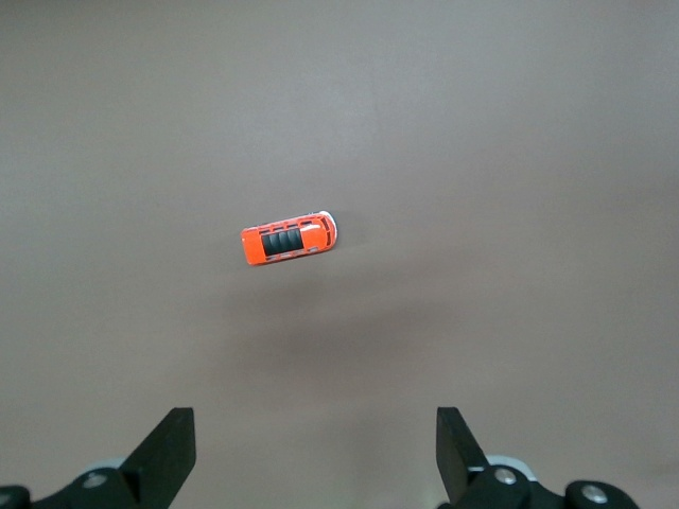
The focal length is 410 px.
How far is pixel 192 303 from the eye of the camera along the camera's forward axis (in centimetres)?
59.0

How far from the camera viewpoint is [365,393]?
615 millimetres

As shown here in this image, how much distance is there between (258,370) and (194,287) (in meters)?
0.15

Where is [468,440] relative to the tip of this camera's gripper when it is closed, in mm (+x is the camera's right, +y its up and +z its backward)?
(48, 8, 41)

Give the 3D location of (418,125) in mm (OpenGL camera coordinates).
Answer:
(101, 178, -546)

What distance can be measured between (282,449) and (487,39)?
2.130ft

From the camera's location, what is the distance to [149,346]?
1.971 feet

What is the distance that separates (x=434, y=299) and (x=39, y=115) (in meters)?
0.59

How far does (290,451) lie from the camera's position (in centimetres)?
63.2

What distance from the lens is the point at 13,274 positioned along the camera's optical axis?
579 mm

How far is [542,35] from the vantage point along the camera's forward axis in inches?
20.70

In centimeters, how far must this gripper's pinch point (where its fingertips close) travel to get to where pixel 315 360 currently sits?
45.1

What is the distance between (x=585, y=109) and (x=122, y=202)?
63.8 centimetres

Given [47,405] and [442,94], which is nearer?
[442,94]

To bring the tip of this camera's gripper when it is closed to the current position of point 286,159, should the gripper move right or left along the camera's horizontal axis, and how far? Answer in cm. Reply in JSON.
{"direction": "left", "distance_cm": 6.5}

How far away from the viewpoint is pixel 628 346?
60.3 cm

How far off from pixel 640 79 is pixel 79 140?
749mm

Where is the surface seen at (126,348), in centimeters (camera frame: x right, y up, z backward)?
(-31.8, -13.1, -60.1)

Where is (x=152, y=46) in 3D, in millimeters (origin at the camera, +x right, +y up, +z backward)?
(-246, 275, -525)

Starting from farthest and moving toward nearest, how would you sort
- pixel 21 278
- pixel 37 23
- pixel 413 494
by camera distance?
pixel 413 494 > pixel 21 278 > pixel 37 23

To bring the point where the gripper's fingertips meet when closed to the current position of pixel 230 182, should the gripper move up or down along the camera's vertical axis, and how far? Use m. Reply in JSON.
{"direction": "up", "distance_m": 0.166}

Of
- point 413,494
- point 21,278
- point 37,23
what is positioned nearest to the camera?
point 37,23

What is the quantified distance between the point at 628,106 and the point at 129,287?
72.8 cm

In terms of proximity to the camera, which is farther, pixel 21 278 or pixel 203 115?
pixel 21 278

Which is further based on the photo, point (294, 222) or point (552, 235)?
point (552, 235)

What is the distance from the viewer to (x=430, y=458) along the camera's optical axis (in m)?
0.64

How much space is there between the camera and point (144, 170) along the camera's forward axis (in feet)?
1.82
